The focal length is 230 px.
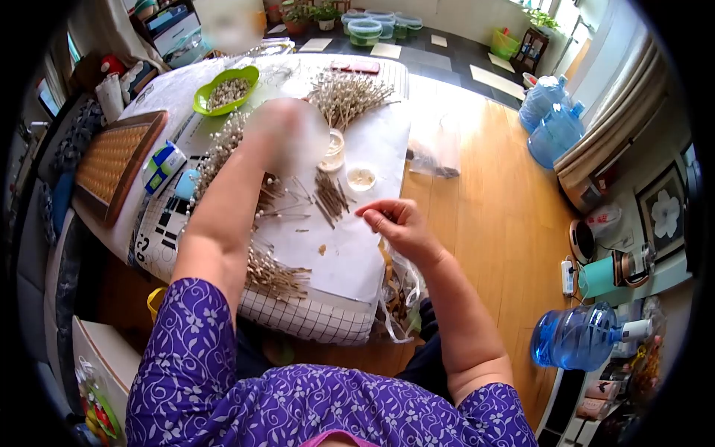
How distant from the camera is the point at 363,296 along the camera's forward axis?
405mm

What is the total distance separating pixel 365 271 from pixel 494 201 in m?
0.829

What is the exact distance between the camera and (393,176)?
0.497 metres

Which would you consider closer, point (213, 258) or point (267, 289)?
point (213, 258)

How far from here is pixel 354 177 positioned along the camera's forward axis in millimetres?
490

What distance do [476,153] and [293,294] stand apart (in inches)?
42.16

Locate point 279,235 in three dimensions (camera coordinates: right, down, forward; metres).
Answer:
(-0.148, 0.031, 0.442)

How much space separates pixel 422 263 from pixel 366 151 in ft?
1.054

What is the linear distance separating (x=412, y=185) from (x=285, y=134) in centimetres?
63.3

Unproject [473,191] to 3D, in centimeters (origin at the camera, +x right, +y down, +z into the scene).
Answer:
(54.8, -13.3, 93.8)

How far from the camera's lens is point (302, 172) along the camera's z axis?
1.562 ft

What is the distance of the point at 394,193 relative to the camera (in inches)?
19.07

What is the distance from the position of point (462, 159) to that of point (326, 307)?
0.921 meters

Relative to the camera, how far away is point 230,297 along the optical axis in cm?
21.9

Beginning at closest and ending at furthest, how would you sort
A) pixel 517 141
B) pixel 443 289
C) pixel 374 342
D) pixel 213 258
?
pixel 213 258
pixel 443 289
pixel 374 342
pixel 517 141

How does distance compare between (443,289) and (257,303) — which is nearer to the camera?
(443,289)

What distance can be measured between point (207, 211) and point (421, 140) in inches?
36.65

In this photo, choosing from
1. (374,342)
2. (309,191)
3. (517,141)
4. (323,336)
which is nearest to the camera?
(323,336)

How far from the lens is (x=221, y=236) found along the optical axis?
0.235 metres

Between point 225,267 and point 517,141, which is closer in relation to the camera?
point 225,267

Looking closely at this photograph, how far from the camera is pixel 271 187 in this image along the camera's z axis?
456 millimetres

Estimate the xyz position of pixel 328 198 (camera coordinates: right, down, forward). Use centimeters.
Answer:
(-5.1, -4.4, 47.1)

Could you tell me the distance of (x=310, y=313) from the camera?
0.386 meters
